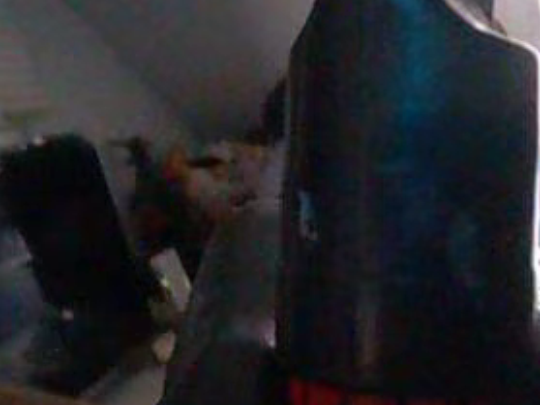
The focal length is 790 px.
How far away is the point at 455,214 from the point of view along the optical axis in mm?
63

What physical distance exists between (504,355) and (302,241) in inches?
0.78

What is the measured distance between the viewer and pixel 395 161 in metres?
0.063

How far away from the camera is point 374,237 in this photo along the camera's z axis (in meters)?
0.065

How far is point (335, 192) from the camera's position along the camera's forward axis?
6.6 cm

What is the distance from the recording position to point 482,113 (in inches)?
2.43

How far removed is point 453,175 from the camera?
0.063 m

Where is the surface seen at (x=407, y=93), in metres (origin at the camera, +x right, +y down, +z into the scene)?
(0.011, -0.009, 0.063)

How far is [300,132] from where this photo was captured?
6.8cm

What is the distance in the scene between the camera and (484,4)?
0.065 m

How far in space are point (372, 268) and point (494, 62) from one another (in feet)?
0.062

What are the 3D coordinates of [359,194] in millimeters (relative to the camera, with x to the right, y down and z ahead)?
(7, -1, 65)

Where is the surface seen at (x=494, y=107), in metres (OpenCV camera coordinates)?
(0.018, -0.007, 0.062)

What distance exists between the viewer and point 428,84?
0.204 feet
